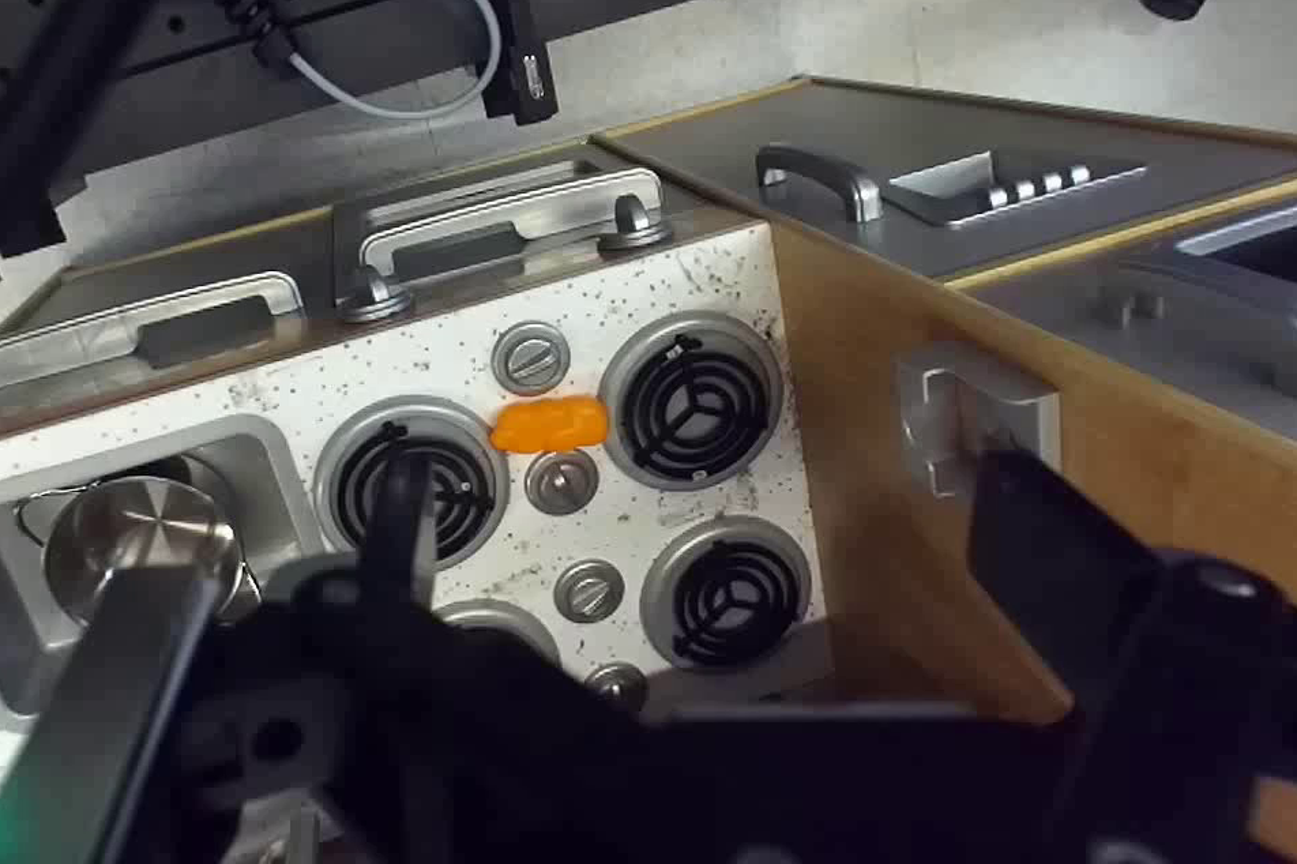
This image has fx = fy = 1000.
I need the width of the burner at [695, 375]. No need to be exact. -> 118 millimeters.
